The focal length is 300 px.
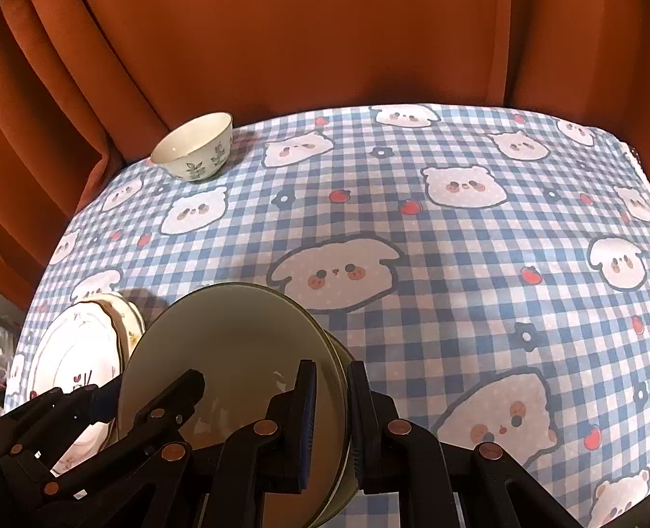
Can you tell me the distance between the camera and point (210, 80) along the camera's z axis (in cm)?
39.4

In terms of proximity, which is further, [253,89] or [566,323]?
[253,89]

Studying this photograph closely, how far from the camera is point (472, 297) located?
23.1 cm

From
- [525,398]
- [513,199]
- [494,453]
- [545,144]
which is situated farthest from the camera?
[545,144]

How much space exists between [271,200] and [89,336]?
0.26 metres

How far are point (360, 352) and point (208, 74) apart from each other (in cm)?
46.7

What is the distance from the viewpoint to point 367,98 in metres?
0.44

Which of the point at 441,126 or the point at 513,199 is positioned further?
the point at 441,126

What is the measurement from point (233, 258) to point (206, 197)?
131 mm

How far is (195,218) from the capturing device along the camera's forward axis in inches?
13.80

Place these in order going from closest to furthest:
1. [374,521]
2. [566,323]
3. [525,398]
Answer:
[374,521] → [525,398] → [566,323]

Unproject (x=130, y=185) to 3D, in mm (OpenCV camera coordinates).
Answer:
(-360, -156, 454)

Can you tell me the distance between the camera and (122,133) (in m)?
0.43

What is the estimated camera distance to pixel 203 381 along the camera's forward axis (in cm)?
13.7

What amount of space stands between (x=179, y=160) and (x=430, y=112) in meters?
0.38

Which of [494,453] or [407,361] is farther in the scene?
[407,361]

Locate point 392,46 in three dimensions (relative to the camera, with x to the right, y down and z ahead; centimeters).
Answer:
(9.9, -33.3, 35.3)

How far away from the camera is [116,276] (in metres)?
0.32

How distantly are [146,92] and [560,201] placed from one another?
2.131 feet

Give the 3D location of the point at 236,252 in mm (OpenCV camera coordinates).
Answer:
(-92, -13, 302)

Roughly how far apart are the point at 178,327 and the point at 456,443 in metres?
0.20

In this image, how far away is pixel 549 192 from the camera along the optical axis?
293 millimetres

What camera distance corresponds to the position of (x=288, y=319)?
12.8 cm
